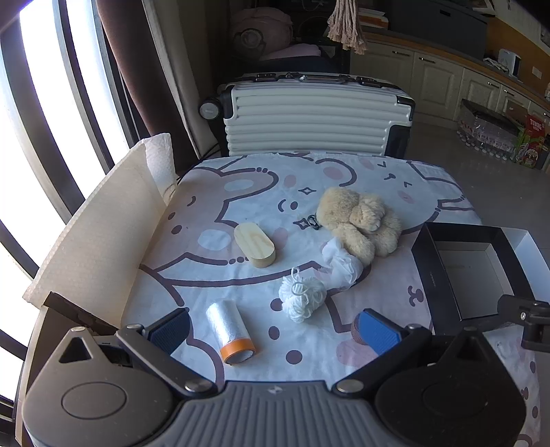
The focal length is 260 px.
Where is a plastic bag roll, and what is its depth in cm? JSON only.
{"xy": [235, 345], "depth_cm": 29.7}
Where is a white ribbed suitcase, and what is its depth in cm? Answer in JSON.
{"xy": [270, 110], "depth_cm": 54.8}
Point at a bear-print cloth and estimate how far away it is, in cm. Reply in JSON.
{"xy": [193, 264], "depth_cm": 43.3}
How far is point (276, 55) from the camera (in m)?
0.632
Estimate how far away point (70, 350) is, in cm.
6.8
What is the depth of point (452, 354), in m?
0.066
